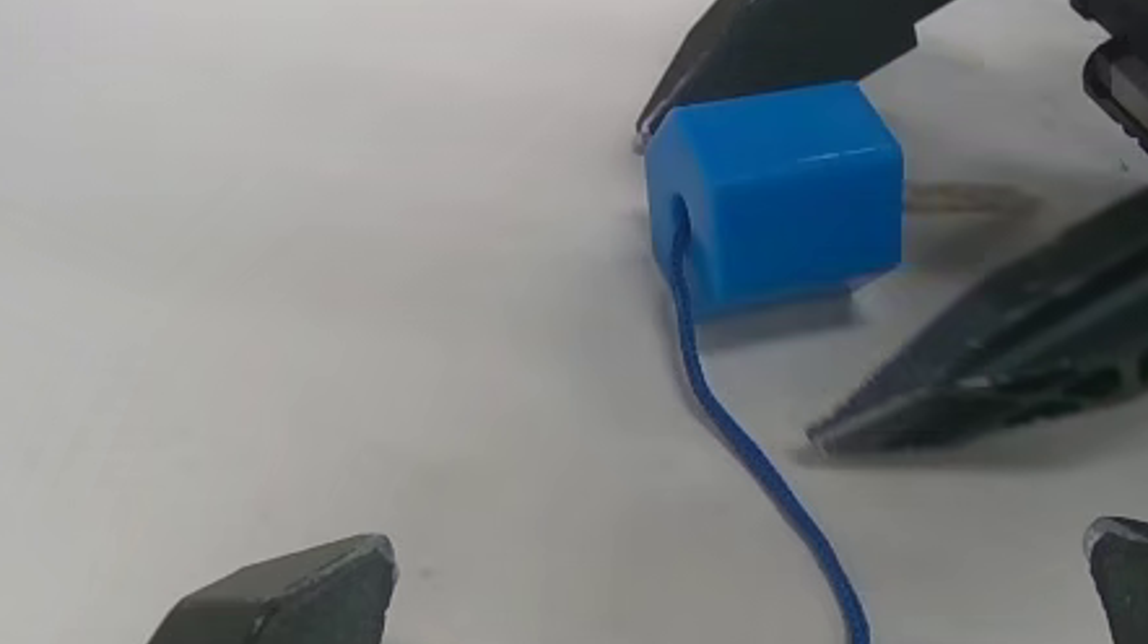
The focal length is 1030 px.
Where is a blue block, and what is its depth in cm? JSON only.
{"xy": [788, 183], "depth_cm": 14.1}
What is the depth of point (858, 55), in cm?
17.0
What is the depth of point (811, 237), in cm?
14.6
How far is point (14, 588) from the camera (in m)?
0.124
